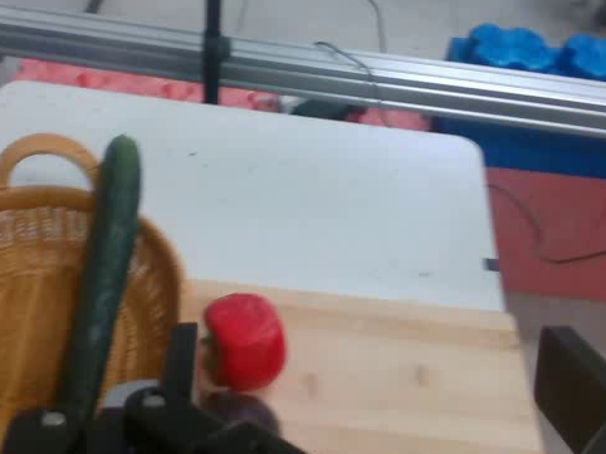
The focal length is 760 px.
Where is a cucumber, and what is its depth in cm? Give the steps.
Pixel: (113, 228)
Opposite edges: (81, 274), (124, 282)
Size in pixels = sqrt((124 - 81)^2 + (282 - 274)^2) = 44 px
Actual size ≈ 3.4 cm
Depth = focal length * actual size / size in pixels = 760 * 3.4 / 44 = 58.7 cm
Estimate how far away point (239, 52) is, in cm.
97.8
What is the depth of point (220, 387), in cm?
61.6
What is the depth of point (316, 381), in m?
0.63
